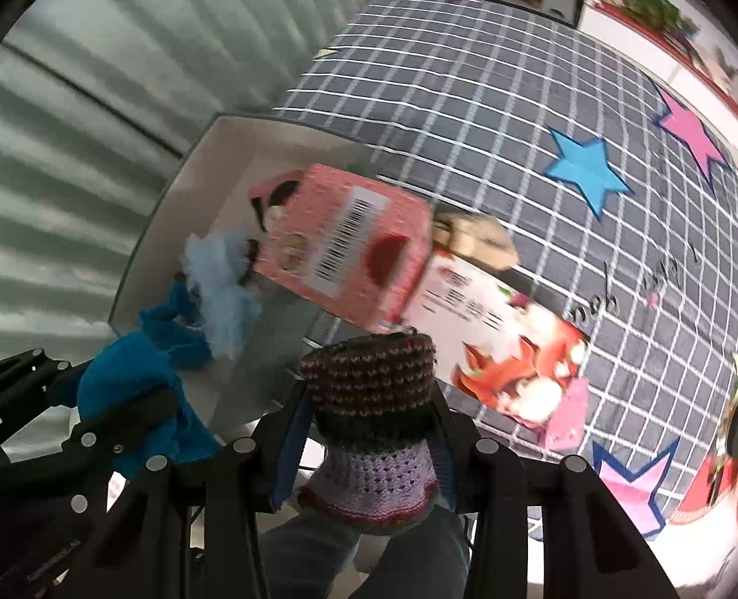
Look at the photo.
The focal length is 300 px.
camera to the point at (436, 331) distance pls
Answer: approximately 22.3 cm
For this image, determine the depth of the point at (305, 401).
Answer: approximately 10.4 cm
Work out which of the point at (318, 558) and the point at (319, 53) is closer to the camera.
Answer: the point at (318, 558)
